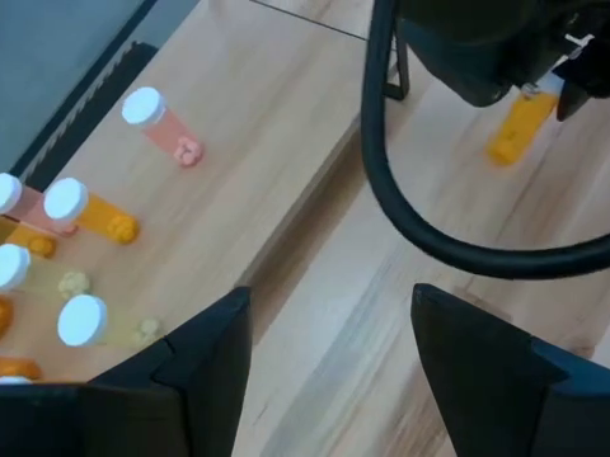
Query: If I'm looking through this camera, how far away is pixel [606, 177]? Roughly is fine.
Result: Its depth is about 0.27 m.
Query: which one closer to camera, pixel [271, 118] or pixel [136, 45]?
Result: That's pixel [271, 118].
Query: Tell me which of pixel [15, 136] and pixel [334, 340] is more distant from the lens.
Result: I think pixel [15, 136].
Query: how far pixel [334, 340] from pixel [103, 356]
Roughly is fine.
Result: 0.16 m or so.
